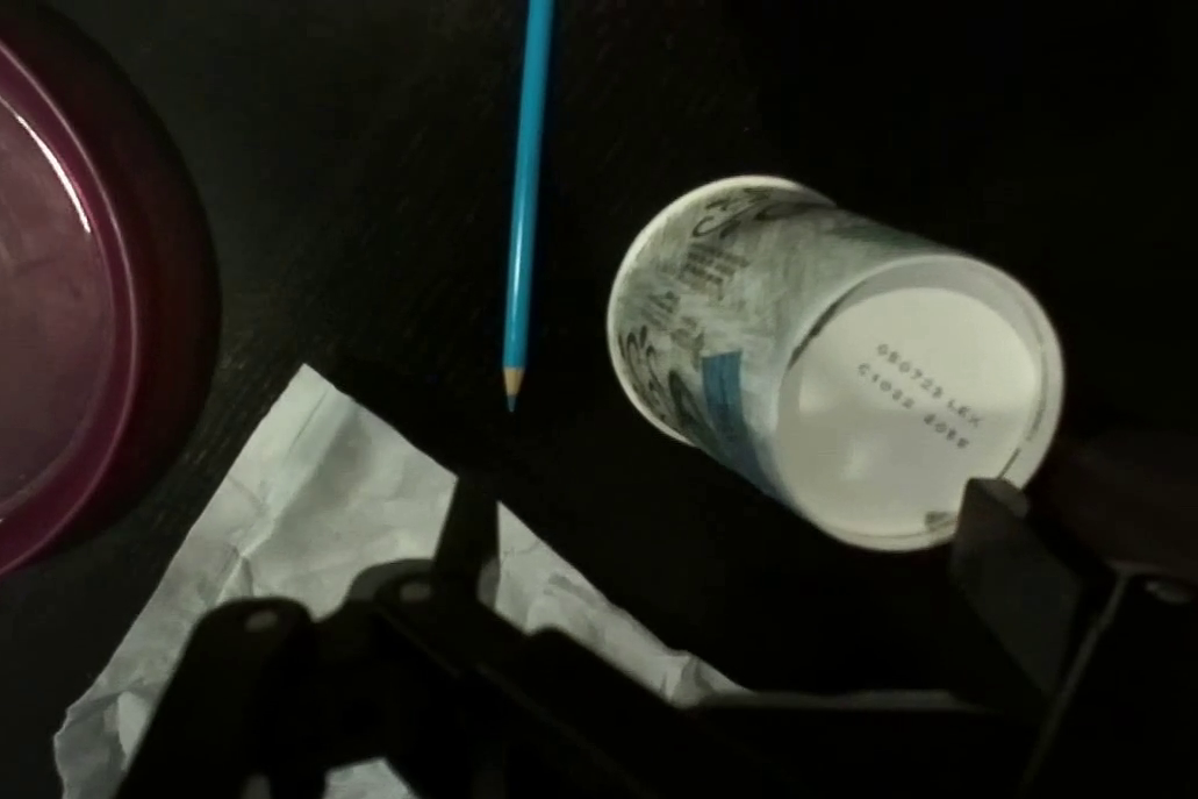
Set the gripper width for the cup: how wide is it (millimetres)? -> 60 millimeters.
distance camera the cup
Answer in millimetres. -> 167 millimeters.
